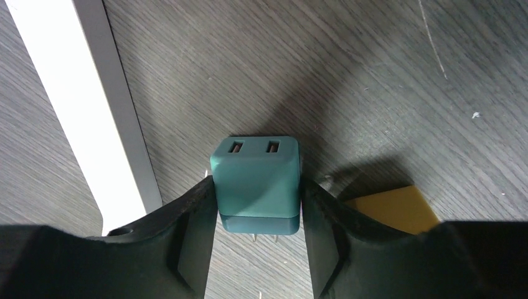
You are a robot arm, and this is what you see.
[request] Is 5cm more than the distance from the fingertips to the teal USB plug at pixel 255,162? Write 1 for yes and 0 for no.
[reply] 1
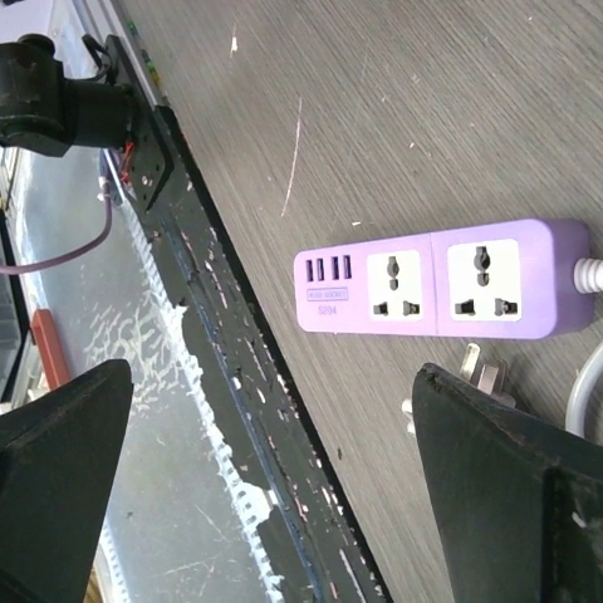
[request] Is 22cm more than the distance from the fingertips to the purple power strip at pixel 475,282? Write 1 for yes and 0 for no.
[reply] 1
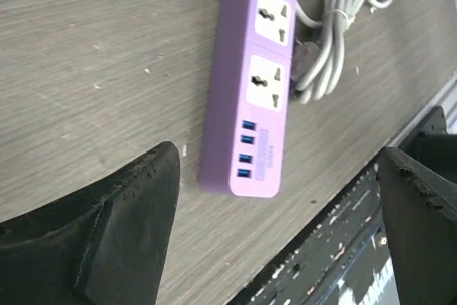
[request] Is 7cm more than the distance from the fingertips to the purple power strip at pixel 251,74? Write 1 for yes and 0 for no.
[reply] 0
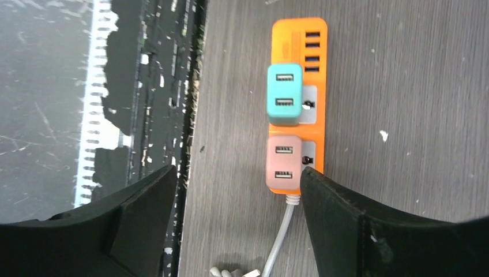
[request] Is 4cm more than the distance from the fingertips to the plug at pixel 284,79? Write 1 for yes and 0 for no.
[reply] 0
